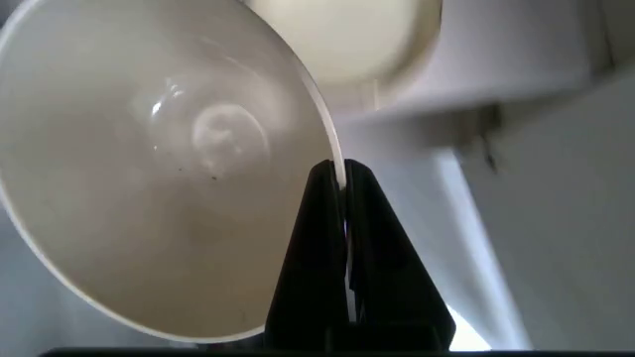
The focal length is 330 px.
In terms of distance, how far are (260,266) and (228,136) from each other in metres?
0.073

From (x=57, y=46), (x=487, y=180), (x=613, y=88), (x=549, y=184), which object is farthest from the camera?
(x=487, y=180)

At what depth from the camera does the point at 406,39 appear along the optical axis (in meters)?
0.271

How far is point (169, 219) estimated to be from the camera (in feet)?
0.598

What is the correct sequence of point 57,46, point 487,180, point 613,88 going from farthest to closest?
point 487,180, point 613,88, point 57,46

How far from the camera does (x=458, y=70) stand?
26.2 cm

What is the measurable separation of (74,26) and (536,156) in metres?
0.399

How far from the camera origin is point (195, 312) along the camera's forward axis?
15.5 cm

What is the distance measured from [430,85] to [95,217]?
246 mm

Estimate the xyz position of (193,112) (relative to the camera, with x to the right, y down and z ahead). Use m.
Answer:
(-0.067, -0.037, 0.181)

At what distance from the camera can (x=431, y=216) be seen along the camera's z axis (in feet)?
2.095

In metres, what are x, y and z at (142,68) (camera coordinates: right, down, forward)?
(-0.087, -0.055, 0.162)

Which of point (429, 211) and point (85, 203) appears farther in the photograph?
point (429, 211)

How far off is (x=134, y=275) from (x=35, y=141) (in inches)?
3.03

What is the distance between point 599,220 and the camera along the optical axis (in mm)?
280

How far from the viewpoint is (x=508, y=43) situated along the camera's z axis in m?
0.258

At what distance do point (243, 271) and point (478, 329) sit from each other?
0.595m

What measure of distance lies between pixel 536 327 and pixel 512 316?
16.2 cm

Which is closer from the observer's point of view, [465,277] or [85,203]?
[85,203]

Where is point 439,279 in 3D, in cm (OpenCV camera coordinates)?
(23.4, 19.1, 61.8)

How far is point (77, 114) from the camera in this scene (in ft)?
0.523

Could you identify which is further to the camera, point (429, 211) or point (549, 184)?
point (429, 211)

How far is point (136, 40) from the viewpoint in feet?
0.494
